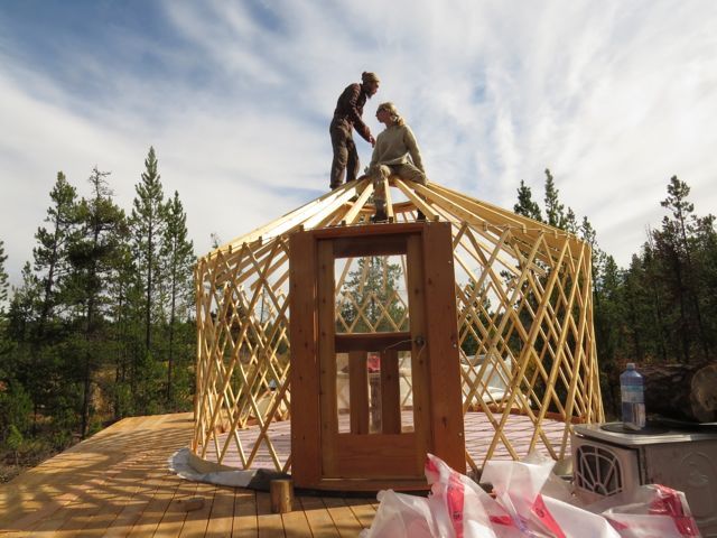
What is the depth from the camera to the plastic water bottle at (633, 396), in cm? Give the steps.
Opposite edges: (630, 362), (634, 429)
Physical size across the line of sight ≈ 26.7 cm
Apparent size = √((634 − 630)² + (429 − 362)²) = 67 px
Focal length ≈ 480 px
Depth = focal length × physical size ÷ apparent size = 480 × 26.7 ÷ 67 = 191.3 cm
